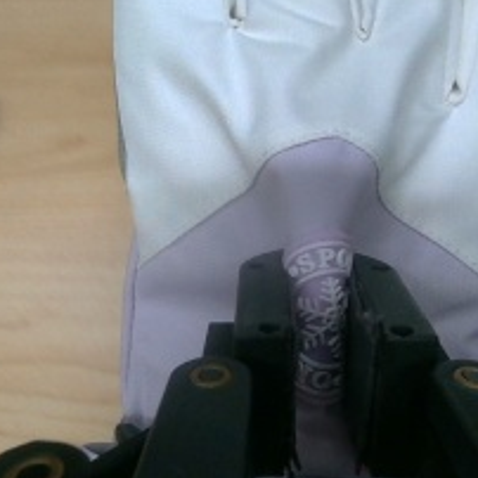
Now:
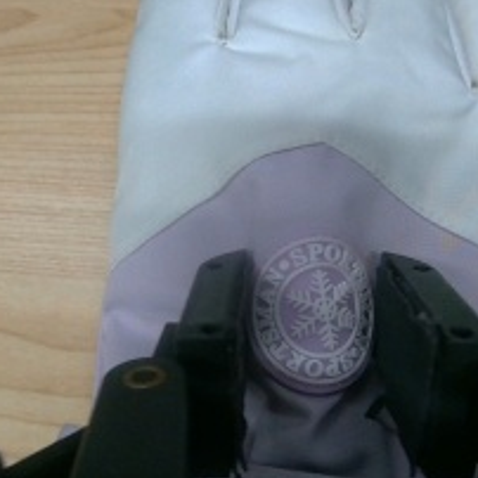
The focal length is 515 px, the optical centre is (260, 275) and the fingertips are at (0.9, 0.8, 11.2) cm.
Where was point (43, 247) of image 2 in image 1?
[98, 302]
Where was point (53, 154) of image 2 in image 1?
[102, 239]
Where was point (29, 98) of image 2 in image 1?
[84, 201]
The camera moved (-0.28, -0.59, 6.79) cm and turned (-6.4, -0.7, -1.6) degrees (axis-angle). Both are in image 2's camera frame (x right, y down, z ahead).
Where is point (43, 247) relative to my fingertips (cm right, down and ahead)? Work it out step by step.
Match in image 1: (98, 302)
Lens distortion: small
Corrected for the turn = (98, 302) rotated by (6.4, 0.7, 1.6) degrees = (105, 240)
Parallax in x = 105 − 43 = 62 px
Pixels from centre = 105 − 260 = -155 px
Depth = (focal length × move right − pixels from centre × move ahead) / parallax = (515 × (-0.28) − (-155) × 6.79) / 62 = (-144.2 − (-1052.45)) / 62 = 908.25 / 62 = 14.6 cm
Right of the camera = (x − centre x) × depth / focal length = (43 − 260) × 14.6 / 515 = -6.2 cm
Down from the camera = (y − centre y) × depth / focal length = (247 − 275) × 14.6 / 515 = -0.8 cm
From the fingertips = (right, down, depth) − fingertips = (-6.2, -0.8, 14.6) − (0.9, 0.8, 11.2) = (-7.1, -1.6, 3.4) cm
Between the fingers? no
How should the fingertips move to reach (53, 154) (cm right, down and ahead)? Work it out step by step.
Match in image 1: (102, 239)
Lens distortion: small
Corrected for the turn = (102, 239) rotated by (6.4, 0.7, 1.6) degrees = (108, 176)
Parallax in x = 108 − 53 = 55 px
Pixels from centre = 108 − 260 = -152 px
Depth = (focal length × move right − pixels from centre × move ahead) / parallax = (515 × (-0.28) − (-152) × 6.79) / 55 = (-144.2 − (-1032.08)) / 55 = 887.88 / 55 = 16.1 cm
Right of the camera = (x − centre x) × depth / focal length = (53 − 260) × 16.1 / 515 = -6.5 cm
Down from the camera = (y − centre y) × depth / focal length = (154 − 275) × 16.1 / 515 = -3.8 cm
From the fingertips = (right, down, depth) − fingertips = (-6.5, -3.8, 16.1) − (0.9, 0.8, 11.2) = (-7.4, -4.6, 4.9) cm
Between the fingers? no
